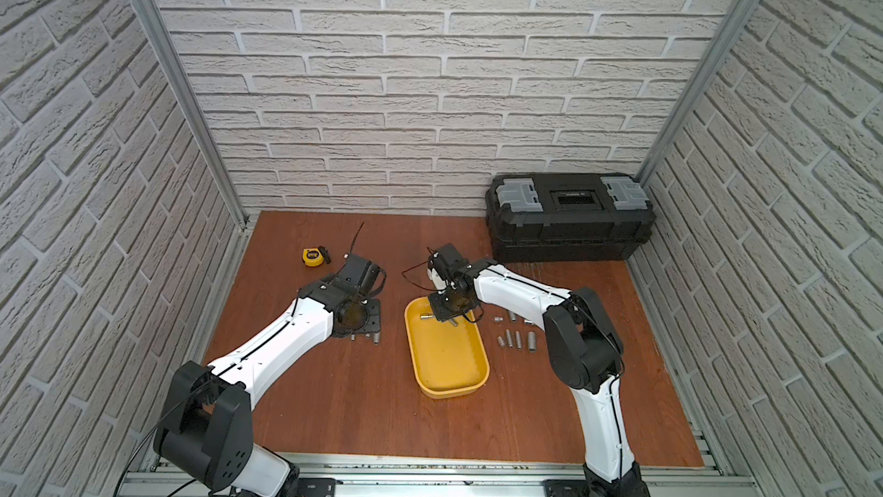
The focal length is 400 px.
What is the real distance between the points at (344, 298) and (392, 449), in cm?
39.8
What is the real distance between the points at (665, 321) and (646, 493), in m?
0.461
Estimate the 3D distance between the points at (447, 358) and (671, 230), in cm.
67.1
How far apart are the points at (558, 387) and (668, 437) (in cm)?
23.7
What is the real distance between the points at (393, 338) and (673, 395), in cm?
65.8
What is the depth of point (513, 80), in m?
0.933
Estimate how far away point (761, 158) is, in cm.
76.0
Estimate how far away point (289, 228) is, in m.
1.217
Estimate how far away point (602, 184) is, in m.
1.081
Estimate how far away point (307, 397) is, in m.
0.887
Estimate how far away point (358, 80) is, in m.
0.930
